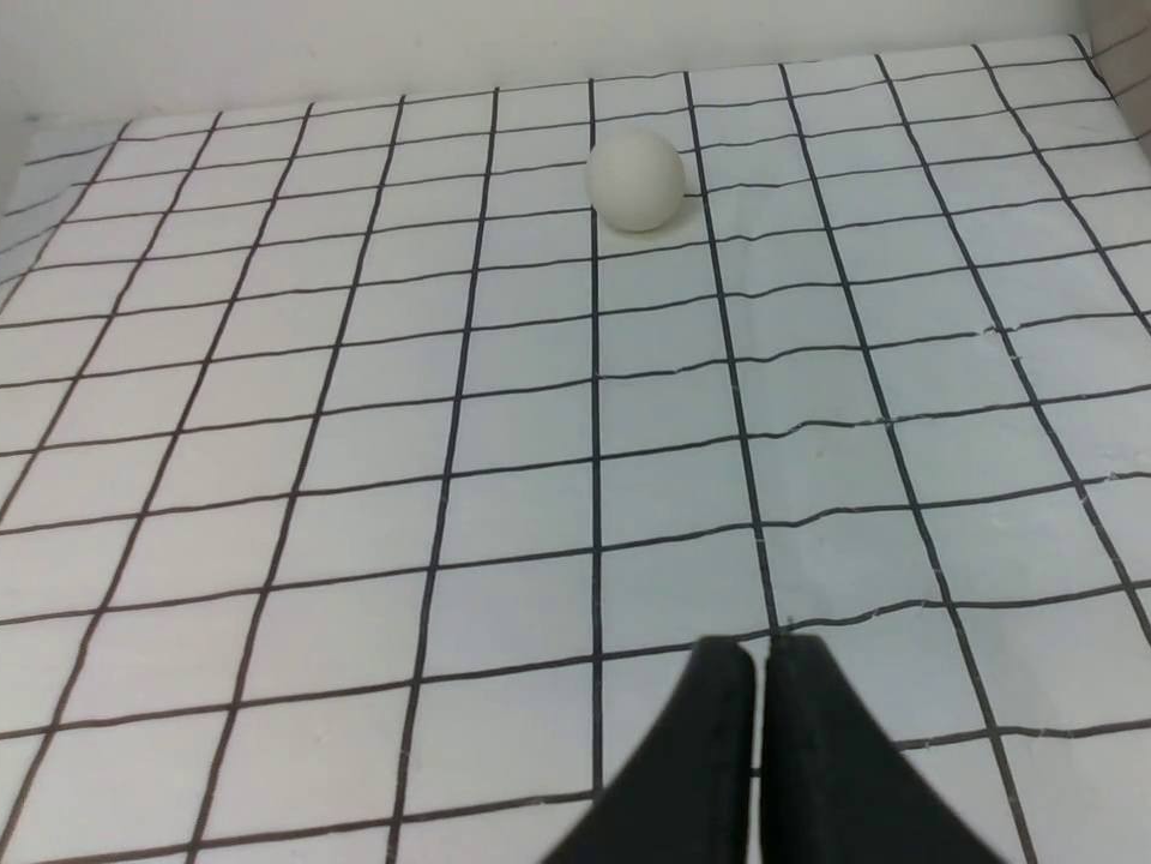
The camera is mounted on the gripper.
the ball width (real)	3.9 centimetres
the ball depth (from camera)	42.3 centimetres
